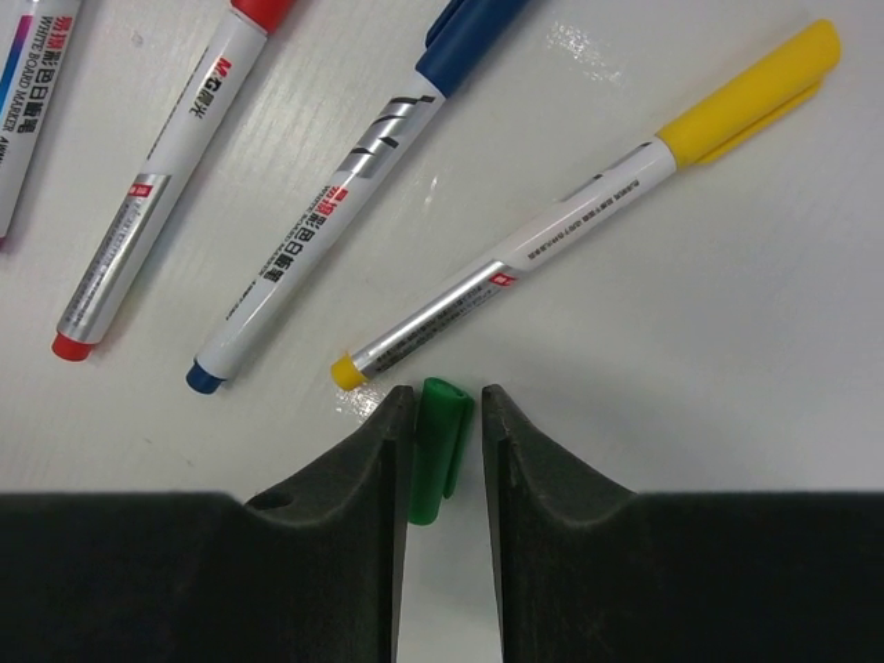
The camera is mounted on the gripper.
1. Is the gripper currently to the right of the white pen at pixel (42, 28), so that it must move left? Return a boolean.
true
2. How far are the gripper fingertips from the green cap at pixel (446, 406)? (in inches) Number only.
0.3
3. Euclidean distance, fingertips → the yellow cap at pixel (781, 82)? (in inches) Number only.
4.3
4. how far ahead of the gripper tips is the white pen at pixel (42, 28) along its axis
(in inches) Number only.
2.0
